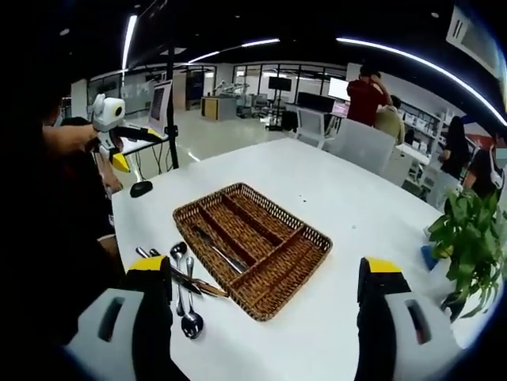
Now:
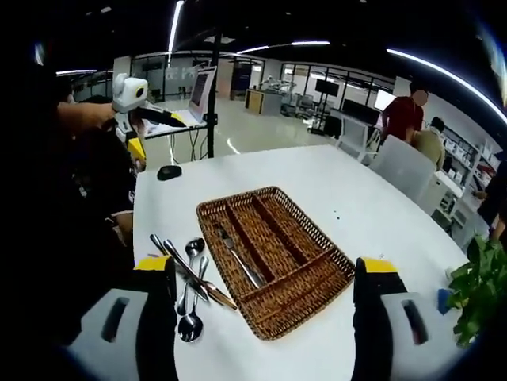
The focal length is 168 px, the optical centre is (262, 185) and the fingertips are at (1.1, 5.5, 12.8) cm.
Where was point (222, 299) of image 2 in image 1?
[213, 291]
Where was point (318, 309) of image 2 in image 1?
[303, 281]
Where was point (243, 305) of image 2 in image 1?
[234, 291]
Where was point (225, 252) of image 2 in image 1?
[207, 249]
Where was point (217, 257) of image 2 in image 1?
[200, 253]
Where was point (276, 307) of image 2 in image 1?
[265, 289]
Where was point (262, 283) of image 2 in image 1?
[246, 269]
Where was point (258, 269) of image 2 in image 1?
[240, 258]
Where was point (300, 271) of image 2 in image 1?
[278, 251]
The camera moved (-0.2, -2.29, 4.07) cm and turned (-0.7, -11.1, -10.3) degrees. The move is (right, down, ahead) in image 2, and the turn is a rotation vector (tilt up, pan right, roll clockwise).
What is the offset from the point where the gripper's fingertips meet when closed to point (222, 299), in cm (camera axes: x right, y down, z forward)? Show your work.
Same point in image 1: (213, 291)
Lens distortion: too large to triangulate
Depth ≈ 25.5 cm
Right of the camera ≈ -7.5 cm
Down from the camera ≈ 21.3 cm
From the fingertips = (right, down, depth) - fingertips = (-7.5, 21.3, 25.5) - (1.1, 5.5, 12.8) = (-8.6, 15.8, 12.7) cm
Would the fingertips close on that exact spot? no
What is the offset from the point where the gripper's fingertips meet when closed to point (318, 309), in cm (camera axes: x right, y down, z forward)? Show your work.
Same point in image 1: (303, 281)
Lens distortion: too large to triangulate
Depth ≈ 22.9 cm
Right of the camera ≈ 10.1 cm
Down from the camera ≈ 22.3 cm
From the fingertips = (right, down, depth) - fingertips = (10.1, 22.3, 22.9) - (1.1, 5.5, 12.8) = (9.0, 16.8, 10.1) cm
Would the fingertips close on that exact spot? no
